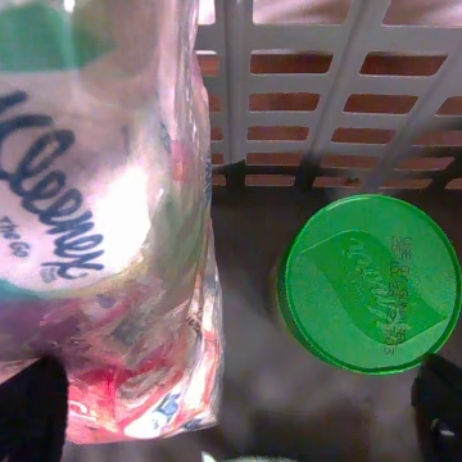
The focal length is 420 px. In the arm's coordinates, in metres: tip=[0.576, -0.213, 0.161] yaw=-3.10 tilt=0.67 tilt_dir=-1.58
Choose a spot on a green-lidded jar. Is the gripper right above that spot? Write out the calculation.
Green-lidded jar: at (367, 277)
Spot straight below the gripper: (245, 346)
Offset right in the image ~ 0.041 m
Offset up in the image ~ 0.028 m
Image right, in the arm's axes = (cos(yaw), sin(yaw)) = (cos(-3.10), sin(-3.10)) = (-0.999, -0.042)
Image up, in the arm's axes = (-sin(yaw), cos(yaw)) = (0.042, -0.999)
Move = offset right * image right + offset up * image up = 0.041 * (-0.999, -0.042) + 0.028 * (0.042, -0.999) = (-0.040, -0.030) m
New position = tip + move = (0.576, -0.213) + (-0.040, -0.030) = (0.536, -0.243) m
Length of the move = sqrt((-0.040)**2 + (-0.030)**2) = 0.050 m
Lined up (within 0.02 m)? 0.050 >= 0.02, so no
